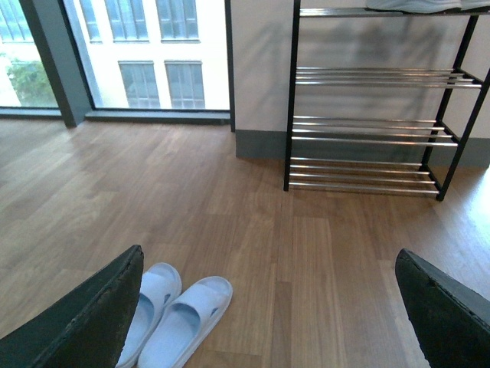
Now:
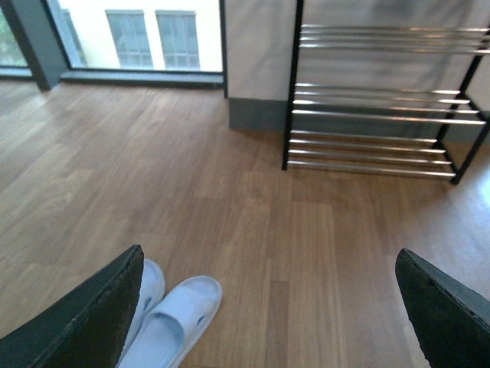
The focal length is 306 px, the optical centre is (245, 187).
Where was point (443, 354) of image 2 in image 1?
on the gripper
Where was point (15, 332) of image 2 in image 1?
on the gripper
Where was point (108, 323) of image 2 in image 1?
on the gripper
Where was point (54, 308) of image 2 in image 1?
on the gripper
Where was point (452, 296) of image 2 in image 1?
on the gripper
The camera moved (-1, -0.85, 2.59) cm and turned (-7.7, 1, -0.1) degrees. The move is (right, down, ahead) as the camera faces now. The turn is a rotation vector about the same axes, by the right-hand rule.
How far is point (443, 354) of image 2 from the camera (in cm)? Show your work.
In image 1: it moves with the camera, so can't triangulate
Depth by eye ~ 7.7 cm
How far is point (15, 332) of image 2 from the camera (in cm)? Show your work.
In image 1: it moves with the camera, so can't triangulate
Depth by eye ~ 6.0 cm
